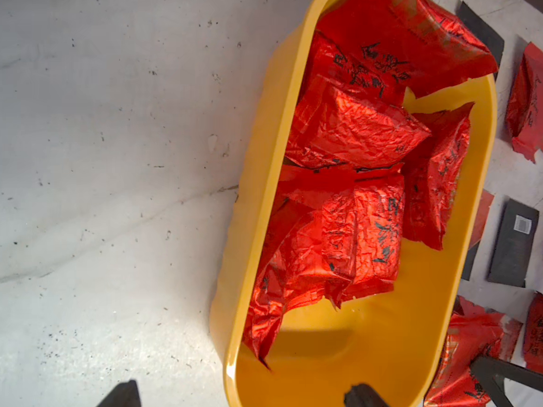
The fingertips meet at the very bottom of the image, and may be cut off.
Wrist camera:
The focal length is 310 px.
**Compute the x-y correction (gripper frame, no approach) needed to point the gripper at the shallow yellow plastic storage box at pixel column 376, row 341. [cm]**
right 10.7 cm; down 10.8 cm

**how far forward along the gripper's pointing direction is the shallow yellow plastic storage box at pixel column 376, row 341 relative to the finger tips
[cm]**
12.6 cm

